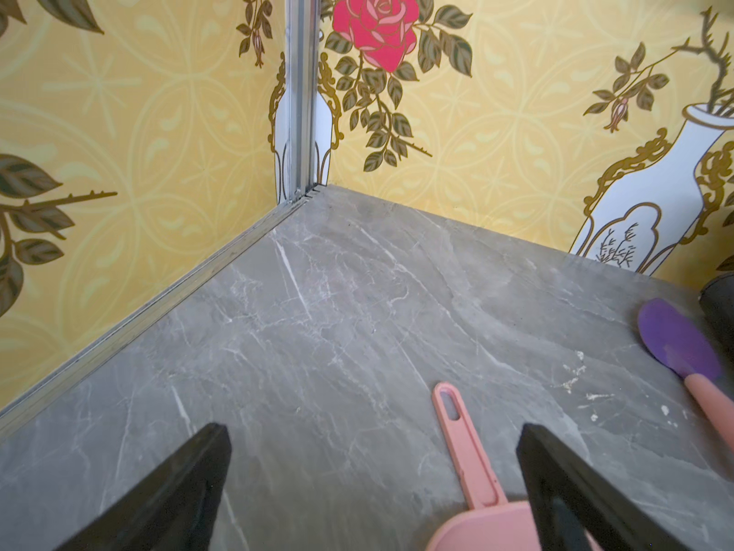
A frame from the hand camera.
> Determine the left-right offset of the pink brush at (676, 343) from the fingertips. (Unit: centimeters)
32.2 right
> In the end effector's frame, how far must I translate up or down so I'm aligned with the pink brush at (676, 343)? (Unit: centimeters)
12.2 down
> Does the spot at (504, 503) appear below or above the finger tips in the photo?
below
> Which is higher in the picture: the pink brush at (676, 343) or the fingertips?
the pink brush at (676, 343)
